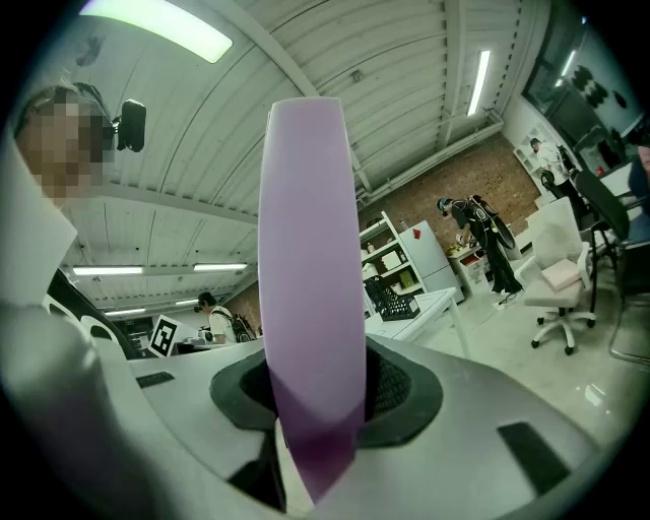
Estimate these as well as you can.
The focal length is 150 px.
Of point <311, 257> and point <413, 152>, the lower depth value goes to point <311, 257>.
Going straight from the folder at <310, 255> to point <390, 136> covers 3.16 m.
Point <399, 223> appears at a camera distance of 3.19 m.
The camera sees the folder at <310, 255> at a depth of 0.07 m.
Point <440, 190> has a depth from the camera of 2.76 m.
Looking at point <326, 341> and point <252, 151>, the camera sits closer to point <326, 341>.
